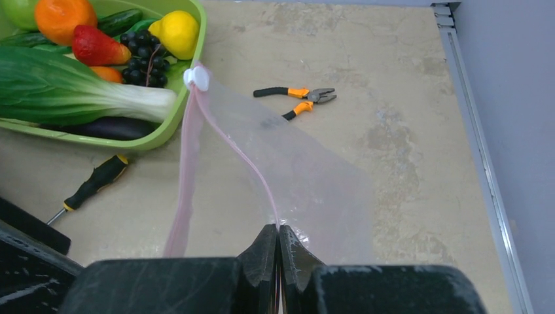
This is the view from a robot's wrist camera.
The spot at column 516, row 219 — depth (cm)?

Around 47.5 cm

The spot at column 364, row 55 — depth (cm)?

Around 54.1 cm

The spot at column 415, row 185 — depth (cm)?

Around 46.4 cm

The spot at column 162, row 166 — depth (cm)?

Around 44.4 cm

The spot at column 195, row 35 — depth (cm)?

Around 45.1 cm

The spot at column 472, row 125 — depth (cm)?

Around 53.1 cm

